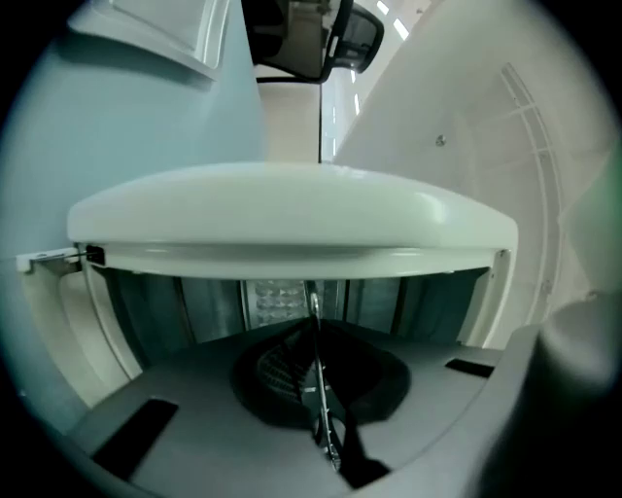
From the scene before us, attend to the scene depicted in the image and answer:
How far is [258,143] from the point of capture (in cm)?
43.1

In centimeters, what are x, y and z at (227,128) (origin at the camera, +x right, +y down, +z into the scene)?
(-16.5, -23.1, 21.6)

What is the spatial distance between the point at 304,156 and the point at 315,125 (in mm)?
180

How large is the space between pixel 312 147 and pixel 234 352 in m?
0.758

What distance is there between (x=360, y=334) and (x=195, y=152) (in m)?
0.266

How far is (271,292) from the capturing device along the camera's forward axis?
0.289m

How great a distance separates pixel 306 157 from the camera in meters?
0.611

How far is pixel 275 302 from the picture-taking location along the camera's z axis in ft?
0.955

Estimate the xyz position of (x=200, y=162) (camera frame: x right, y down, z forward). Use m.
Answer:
(-0.160, -0.122, 0.163)

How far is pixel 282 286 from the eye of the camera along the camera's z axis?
29.0 centimetres

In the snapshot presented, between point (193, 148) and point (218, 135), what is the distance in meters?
0.080

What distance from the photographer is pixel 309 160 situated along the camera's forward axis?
61.5 cm

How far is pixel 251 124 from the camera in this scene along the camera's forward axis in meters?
0.334

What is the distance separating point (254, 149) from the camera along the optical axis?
0.401 meters
